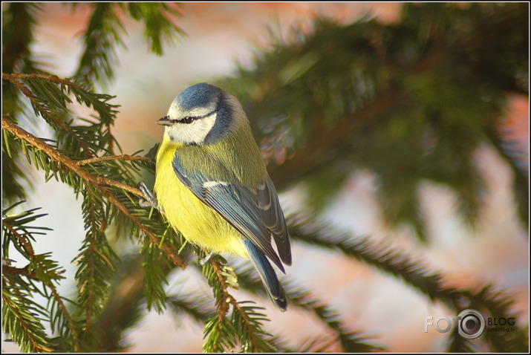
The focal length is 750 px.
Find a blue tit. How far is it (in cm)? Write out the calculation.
Pixel: (221, 183)
Endpoints: (179, 94), (279, 308)
Apparent size = √((279 - 179)² + (308 - 94)²) = 236 px
Physical size ≈ 10.5 cm
Distance from the camera = focal length · physical size / apparent size = 750 · 10.5 / 236 = 33.4 cm
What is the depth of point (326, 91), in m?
0.40
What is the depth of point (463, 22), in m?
0.40
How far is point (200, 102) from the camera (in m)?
0.34
